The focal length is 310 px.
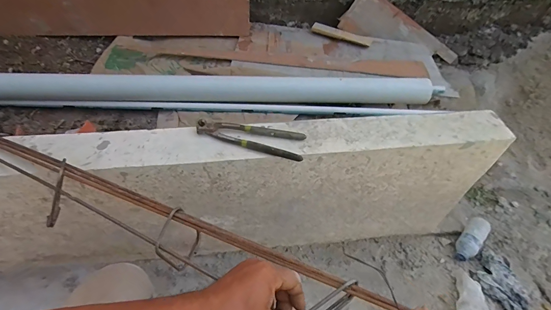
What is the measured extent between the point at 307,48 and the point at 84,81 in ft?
2.679

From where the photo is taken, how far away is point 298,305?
40.3cm

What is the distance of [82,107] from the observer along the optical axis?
1005mm

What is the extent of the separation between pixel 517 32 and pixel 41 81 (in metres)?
1.968

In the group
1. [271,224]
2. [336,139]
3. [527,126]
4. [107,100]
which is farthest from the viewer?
[527,126]

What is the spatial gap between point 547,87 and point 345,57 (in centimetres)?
83.8

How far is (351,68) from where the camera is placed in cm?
120.5

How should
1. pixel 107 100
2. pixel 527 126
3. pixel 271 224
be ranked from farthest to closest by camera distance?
pixel 527 126 → pixel 107 100 → pixel 271 224

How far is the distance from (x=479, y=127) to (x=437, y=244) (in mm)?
464

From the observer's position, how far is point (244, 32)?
1.258 meters

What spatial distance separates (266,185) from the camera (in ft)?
2.260

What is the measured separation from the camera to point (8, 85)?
0.947 metres

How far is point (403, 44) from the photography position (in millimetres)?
1319

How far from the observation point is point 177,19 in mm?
1222

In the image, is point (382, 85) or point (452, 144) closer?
point (452, 144)

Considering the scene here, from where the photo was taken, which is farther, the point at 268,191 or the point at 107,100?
the point at 107,100

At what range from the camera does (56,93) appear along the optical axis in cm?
98.2

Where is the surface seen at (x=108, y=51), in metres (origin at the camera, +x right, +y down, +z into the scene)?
(-0.648, -0.399, 1.152)

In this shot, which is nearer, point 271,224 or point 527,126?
point 271,224

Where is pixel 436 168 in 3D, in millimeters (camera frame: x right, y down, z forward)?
(365, 28, 749)

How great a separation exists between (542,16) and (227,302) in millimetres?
1835

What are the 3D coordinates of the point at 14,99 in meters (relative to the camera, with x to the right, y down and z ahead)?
(-0.867, -0.182, 0.972)

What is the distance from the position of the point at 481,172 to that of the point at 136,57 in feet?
3.846
